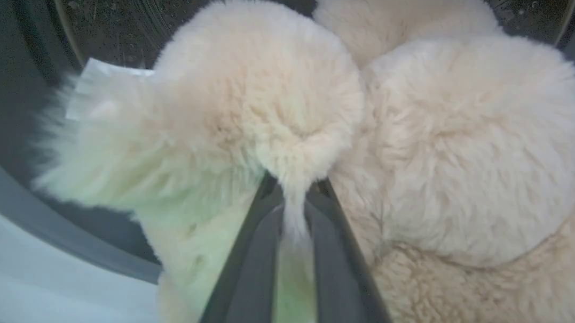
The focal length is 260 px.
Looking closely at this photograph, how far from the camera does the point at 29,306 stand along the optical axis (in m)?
0.175

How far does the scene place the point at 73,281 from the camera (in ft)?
0.593

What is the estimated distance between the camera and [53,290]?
181mm

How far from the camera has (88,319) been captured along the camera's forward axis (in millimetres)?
196

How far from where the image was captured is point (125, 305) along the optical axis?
206mm
